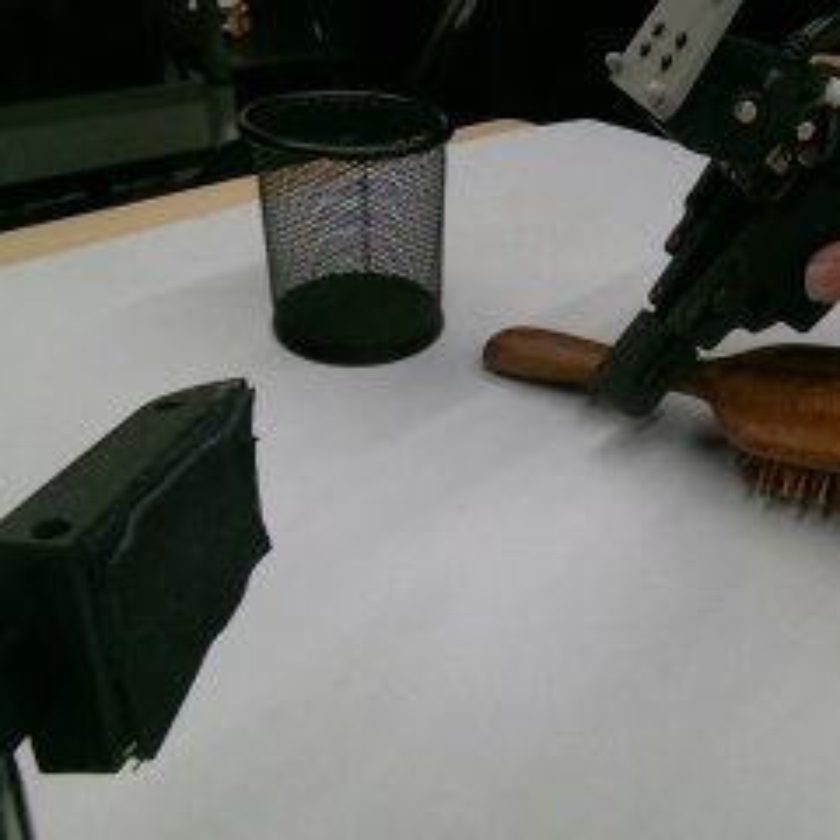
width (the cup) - 7.5 cm
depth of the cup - 32.7 cm
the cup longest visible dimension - 12.5 cm
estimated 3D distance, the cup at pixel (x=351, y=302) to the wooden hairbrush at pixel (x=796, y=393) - 18.5 cm
